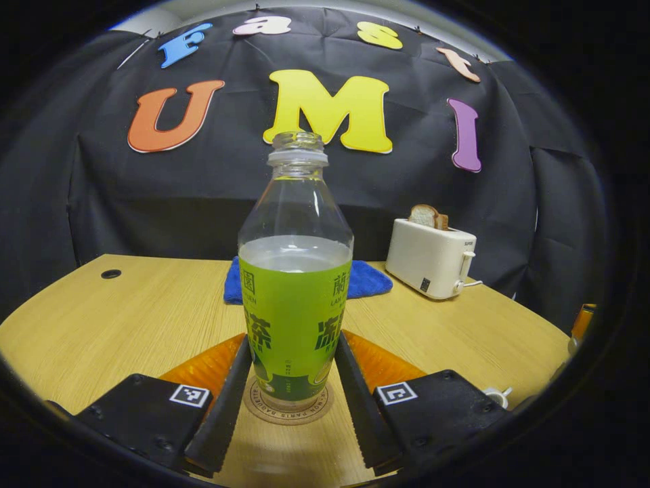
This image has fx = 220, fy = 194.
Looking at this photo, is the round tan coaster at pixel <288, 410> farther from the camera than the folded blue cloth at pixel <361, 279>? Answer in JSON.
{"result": false}
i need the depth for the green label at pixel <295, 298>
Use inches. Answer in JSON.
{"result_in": 3.5}
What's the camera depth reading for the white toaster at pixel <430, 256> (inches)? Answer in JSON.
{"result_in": 15.4}
